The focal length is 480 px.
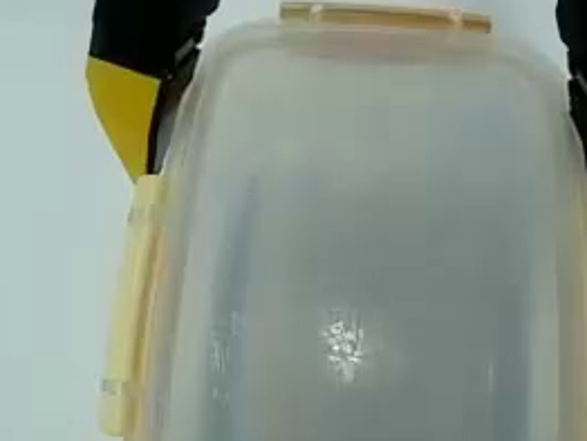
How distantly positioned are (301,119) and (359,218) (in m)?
0.043

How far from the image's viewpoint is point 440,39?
0.558 ft

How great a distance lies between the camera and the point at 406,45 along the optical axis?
0.172 metres

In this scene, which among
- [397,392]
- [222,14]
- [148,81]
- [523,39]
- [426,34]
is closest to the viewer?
[148,81]

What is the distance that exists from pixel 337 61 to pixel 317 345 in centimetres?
10.6

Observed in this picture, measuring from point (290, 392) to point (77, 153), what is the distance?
15.7 centimetres

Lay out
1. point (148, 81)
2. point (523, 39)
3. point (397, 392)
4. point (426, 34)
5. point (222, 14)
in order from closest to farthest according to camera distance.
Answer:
point (148, 81) → point (397, 392) → point (426, 34) → point (523, 39) → point (222, 14)

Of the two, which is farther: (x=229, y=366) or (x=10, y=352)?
(x=10, y=352)

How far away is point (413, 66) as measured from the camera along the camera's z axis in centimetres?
17.4

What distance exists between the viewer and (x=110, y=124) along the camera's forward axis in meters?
0.129

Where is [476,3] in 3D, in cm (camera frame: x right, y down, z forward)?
(9.3, -12.2, 22.7)

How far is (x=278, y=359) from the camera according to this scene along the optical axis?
0.153 m

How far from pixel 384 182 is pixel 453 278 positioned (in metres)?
0.042

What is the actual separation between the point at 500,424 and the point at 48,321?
0.613 feet

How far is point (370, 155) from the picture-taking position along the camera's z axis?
6.77 inches

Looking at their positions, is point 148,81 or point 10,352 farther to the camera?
point 10,352

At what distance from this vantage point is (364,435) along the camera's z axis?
143 millimetres

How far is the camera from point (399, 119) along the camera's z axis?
174mm

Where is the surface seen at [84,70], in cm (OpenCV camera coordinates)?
(-12.0, -8.7, 24.2)

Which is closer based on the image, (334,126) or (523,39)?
(334,126)

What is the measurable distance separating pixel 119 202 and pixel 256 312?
0.294 feet

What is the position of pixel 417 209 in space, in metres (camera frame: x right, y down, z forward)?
(0.044, -0.004, 0.165)

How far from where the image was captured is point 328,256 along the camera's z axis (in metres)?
0.163
